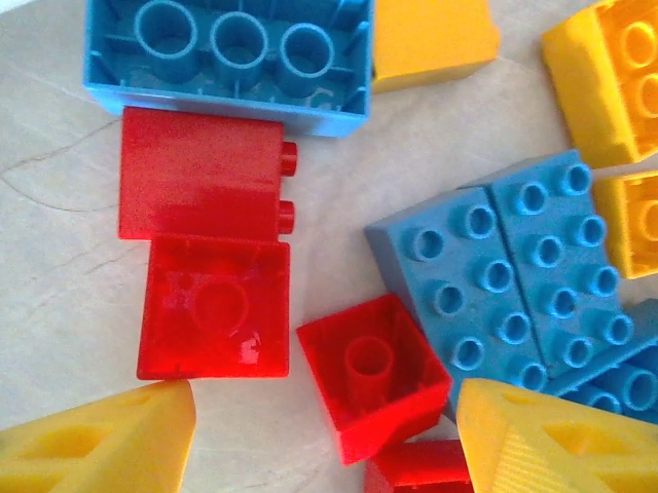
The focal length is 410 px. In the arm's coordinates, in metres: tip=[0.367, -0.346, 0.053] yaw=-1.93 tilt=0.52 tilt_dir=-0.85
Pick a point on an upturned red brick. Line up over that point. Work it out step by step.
Upturned red brick: at (370, 375)
Spot straight below the gripper: (309, 377)
Offset right in the picture ≈ 0.016 m
Offset up in the picture ≈ 0.000 m
Picture right, in the arm's axes = (cos(yaw), sin(yaw)) = (cos(-1.93), sin(-1.93)) = (-0.352, -0.936)
Picture up, in the arm's axes = (-sin(yaw), cos(yaw)) = (0.936, -0.352)
Move = offset right · picture right + offset up · picture up = 0.016 · (-0.352, -0.936) + 0.000 · (0.936, -0.352) = (-0.006, -0.015) m
New position = tip + move = (0.367, -0.346) + (-0.006, -0.015) = (0.361, -0.361) m
Distance to move = √((-0.006)² + (-0.015)²) = 0.016 m
Lined up to begin with (within 0.02 m)? 0.016 < 0.02, so yes
